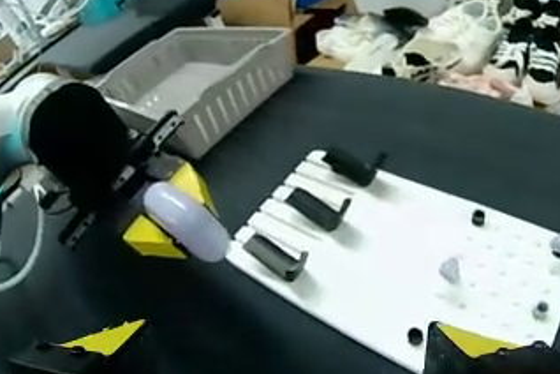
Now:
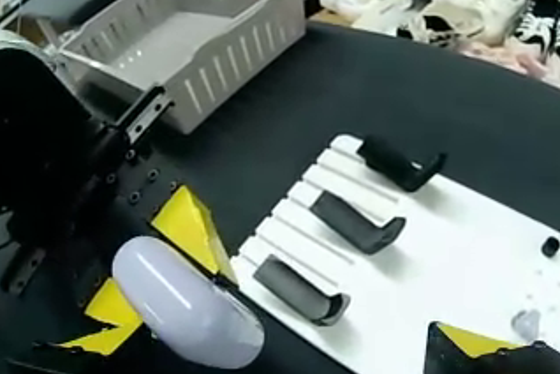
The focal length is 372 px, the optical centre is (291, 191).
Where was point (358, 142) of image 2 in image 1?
[324, 153]
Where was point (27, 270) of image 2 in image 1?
[80, 229]
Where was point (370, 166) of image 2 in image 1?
[335, 171]
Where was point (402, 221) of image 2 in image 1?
[348, 201]
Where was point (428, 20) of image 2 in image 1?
[408, 56]
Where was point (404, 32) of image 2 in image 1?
[388, 70]
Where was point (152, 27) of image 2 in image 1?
[166, 75]
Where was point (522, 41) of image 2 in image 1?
[497, 67]
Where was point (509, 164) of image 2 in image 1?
[450, 162]
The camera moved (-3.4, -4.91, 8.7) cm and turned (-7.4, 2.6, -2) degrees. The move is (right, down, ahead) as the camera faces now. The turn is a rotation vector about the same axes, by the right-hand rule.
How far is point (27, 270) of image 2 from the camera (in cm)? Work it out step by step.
In image 1: (80, 229)
Lens distortion: too large to triangulate
Depth ~ 15.1 cm
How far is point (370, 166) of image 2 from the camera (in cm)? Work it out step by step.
In image 1: (335, 171)
Lens distortion: small
With the camera's turn undone = (335, 171) rotated by (7.4, -2.6, 2) degrees = (320, 124)
Shift in x = 320 - 370 = -50 px
Pixels from centre = 320 - 291 = 29 px
Depth = (focal length * move right - pixels from centre * move ahead) / shift = (372 * (-3.4) - 29 * 8.7) / (-50) = (-1264.8 - 252.3) / (-50) = -1517.1 / (-50) = 30.3 cm
